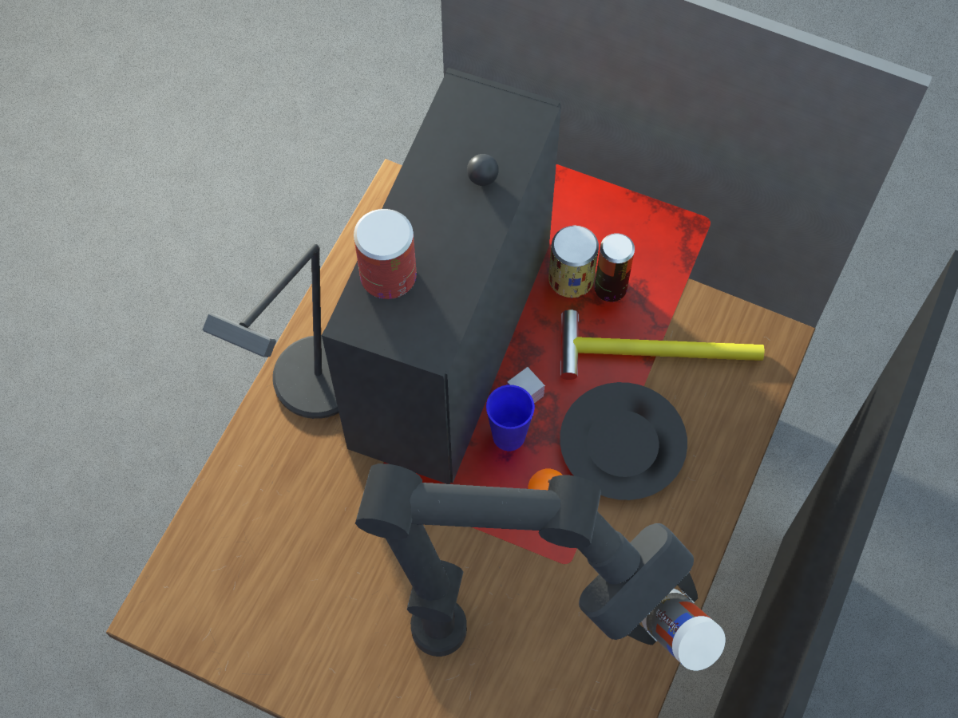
lens-to-hammer at (642, 348) distance:
7.2 feet
the can at (614, 267) camera distance:
7.1 feet
the cup at (509, 413) depth:
7.0 feet
nearest to cam (pixel (608, 476)|pixel (853, 660)):
Pixel (608, 476)
est. distance the can at (614, 267) to the cup at (509, 413):
0.9 feet
